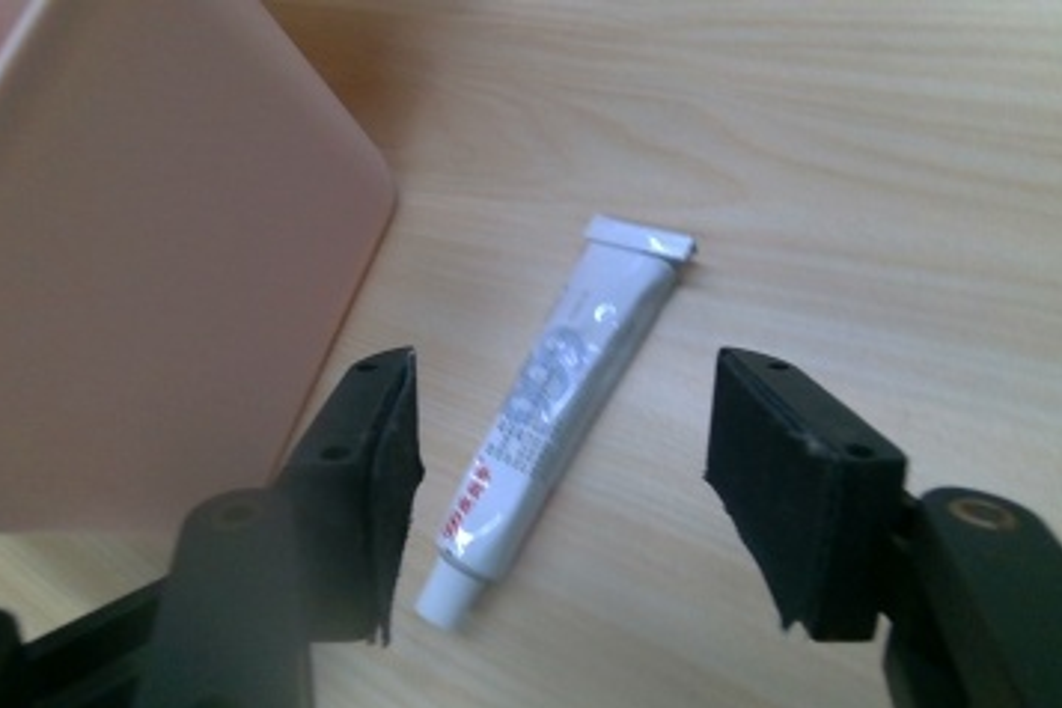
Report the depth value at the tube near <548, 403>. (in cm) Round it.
18 cm.
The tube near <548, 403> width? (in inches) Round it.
1 in.
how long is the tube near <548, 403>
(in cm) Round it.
13 cm.
